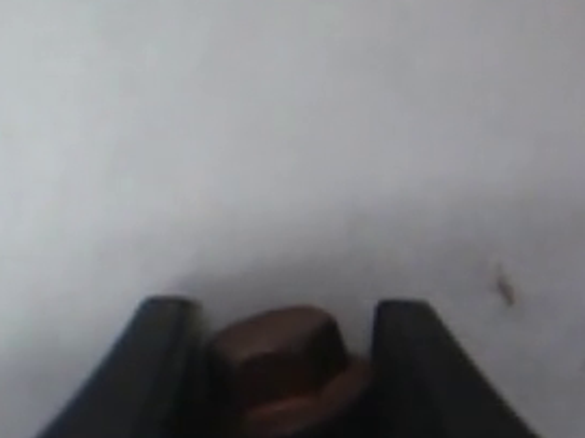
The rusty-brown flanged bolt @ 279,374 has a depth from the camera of 0.11 m.
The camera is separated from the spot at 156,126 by 0.12 m.
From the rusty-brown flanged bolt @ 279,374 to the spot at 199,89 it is 0.03 m.
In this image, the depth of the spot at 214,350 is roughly 0.11 m.
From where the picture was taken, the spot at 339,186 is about 0.12 m away.
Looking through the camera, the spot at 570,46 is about 0.12 m away.
